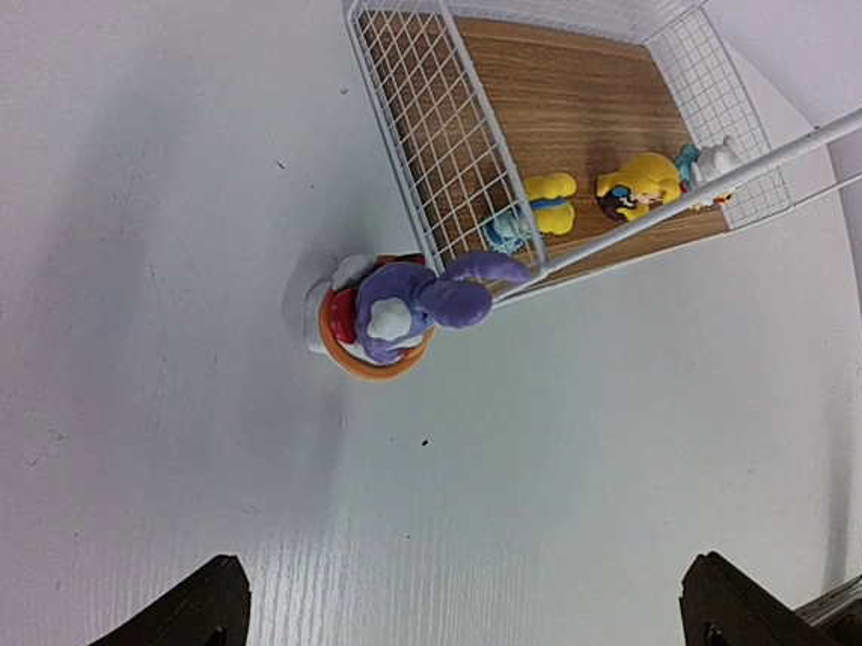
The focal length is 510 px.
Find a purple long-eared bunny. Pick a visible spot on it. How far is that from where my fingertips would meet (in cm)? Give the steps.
Where the fingertips would meet: at (466, 594), depth ≈ 9.3 cm
Purple long-eared bunny: at (403, 298), depth ≈ 17.2 cm
Forward = object depth - fingertip depth = 17.2 - 9.3 = 7.9 cm
Right of the fingertips ≈ -2.1 cm
Down from the fingertips ≈ -6.3 cm
Distance = √(forward² + right² + down²) = √(7.9² + (-2.1)² + (-6.3)²) = 10.3 cm
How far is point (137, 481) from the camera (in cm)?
17.8
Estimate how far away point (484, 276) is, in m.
0.163
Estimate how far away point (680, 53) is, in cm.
47.4
